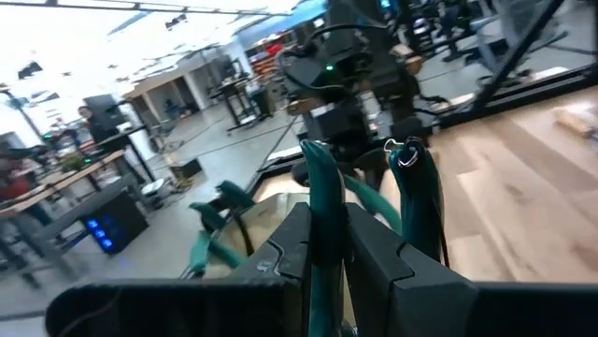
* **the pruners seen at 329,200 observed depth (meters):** 0.10
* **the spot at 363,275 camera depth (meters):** 0.08
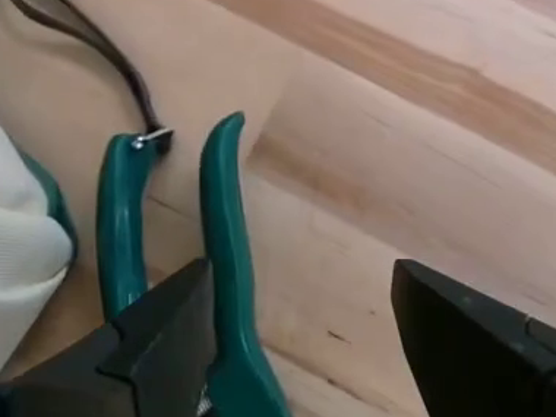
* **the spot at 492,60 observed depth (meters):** 0.14
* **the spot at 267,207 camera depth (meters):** 0.15
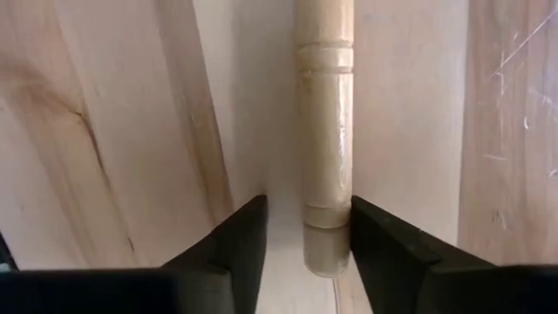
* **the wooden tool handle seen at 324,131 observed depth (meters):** 0.08
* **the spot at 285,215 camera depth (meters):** 0.10
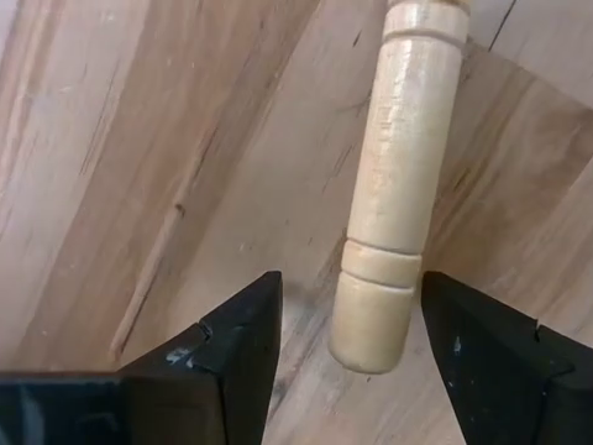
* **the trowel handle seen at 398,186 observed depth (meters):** 0.08
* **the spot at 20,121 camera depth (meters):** 0.11
